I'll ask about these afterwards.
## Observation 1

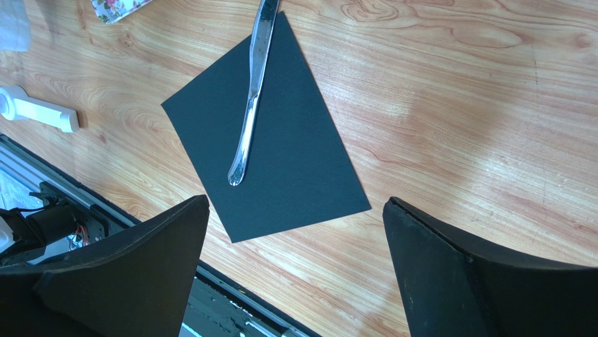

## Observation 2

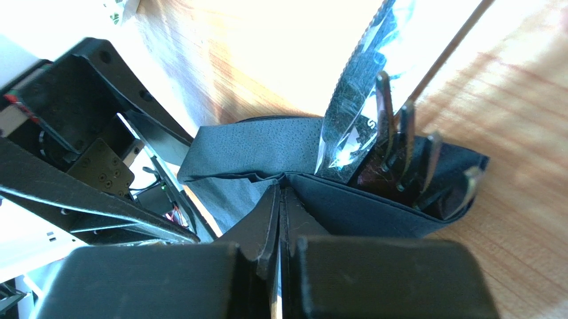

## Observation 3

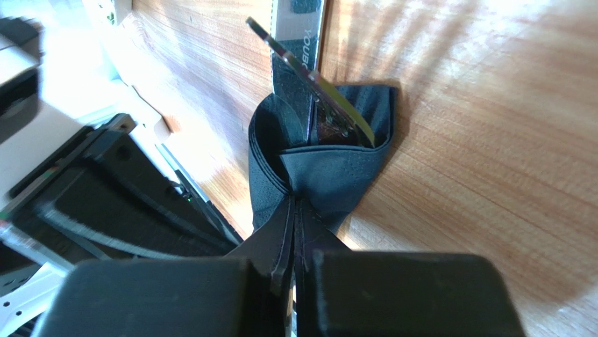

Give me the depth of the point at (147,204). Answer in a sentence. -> The point at (147,204) lies at roughly 15.7 cm from the camera.
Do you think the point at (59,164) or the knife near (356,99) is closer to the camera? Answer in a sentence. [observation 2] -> Looking at the point at (59,164) and the knife near (356,99), what sits nearer the lens is the knife near (356,99).
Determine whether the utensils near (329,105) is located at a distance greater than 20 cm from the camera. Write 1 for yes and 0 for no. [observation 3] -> 0
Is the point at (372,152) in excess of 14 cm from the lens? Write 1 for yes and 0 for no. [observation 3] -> 0
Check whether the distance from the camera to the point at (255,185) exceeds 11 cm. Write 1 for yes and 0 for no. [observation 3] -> 1
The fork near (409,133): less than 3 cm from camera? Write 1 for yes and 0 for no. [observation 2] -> 0
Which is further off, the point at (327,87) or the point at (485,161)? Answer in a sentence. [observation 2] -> As for the point at (327,87) and the point at (485,161), the farther away is the point at (327,87).
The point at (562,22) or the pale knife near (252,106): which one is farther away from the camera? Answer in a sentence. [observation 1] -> Looking at the point at (562,22) and the pale knife near (252,106), the one further back is the pale knife near (252,106).
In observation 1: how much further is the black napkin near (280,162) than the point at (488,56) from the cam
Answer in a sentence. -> Compared with the point at (488,56), the black napkin near (280,162) is farther from the lens by 11.2 cm.
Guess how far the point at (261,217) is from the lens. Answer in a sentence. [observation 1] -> Looking through the camera, the point at (261,217) is about 36.0 cm away.
